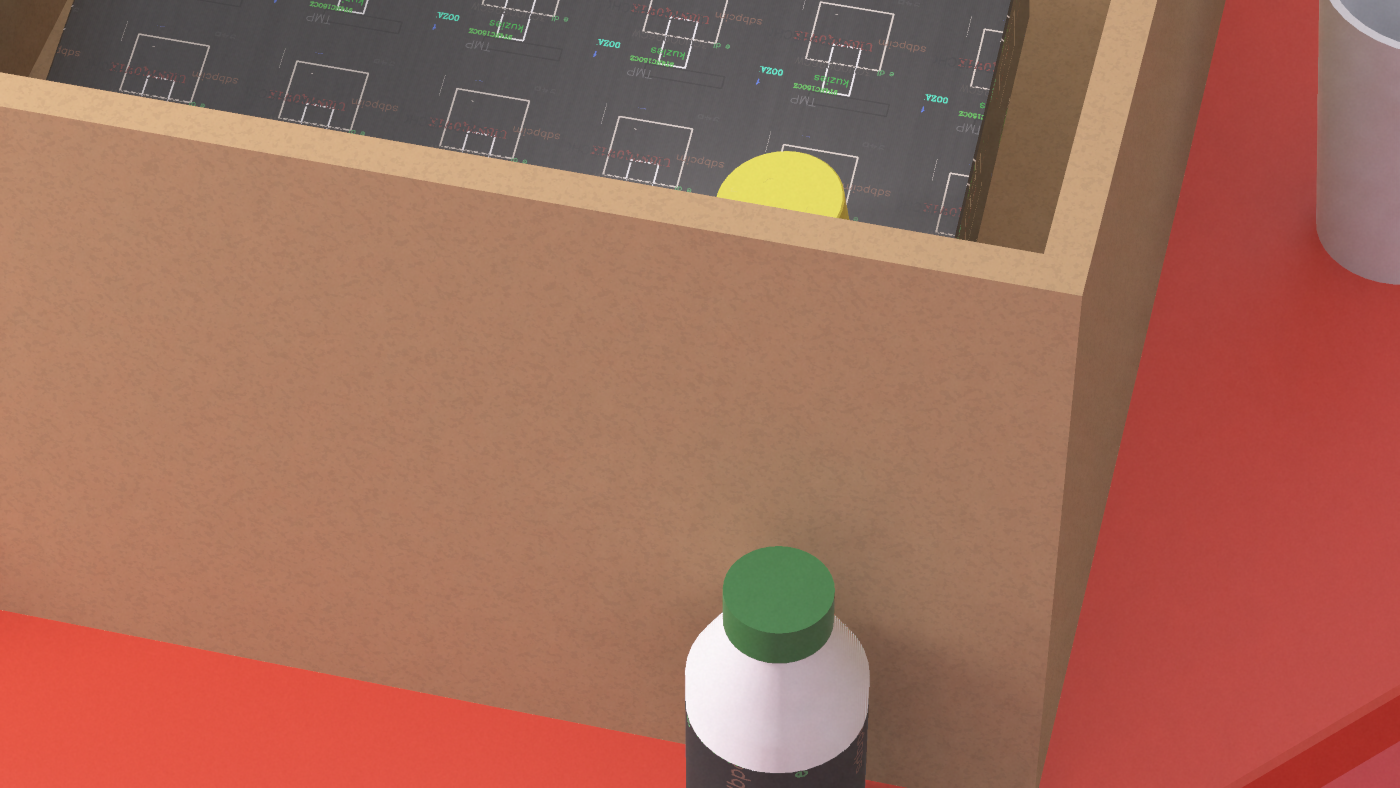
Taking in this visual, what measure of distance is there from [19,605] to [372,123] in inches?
7.24

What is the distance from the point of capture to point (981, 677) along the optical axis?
1165 millimetres

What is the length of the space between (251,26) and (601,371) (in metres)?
0.255

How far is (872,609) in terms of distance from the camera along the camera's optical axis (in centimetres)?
115.4

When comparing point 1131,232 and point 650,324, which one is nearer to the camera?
point 650,324

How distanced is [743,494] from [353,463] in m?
0.114

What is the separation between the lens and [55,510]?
47.76 inches

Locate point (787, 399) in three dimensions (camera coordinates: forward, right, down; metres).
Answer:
(1.098, 0.023, 0.001)

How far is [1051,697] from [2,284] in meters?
0.320

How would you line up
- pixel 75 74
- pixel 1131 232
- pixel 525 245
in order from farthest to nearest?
pixel 75 74
pixel 1131 232
pixel 525 245

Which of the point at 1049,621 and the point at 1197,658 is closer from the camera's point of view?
the point at 1049,621

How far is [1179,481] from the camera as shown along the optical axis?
4.230ft

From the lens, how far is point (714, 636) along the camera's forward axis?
1.125m

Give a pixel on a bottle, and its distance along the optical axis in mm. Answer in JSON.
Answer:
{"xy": [777, 682], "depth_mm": 1112}

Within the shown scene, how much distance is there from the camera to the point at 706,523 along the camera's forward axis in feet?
3.754

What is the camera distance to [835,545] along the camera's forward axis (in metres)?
1.138

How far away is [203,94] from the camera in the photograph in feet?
4.256

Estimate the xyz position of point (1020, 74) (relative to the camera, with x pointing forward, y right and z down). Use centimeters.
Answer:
(140.6, 10.9, -10.8)
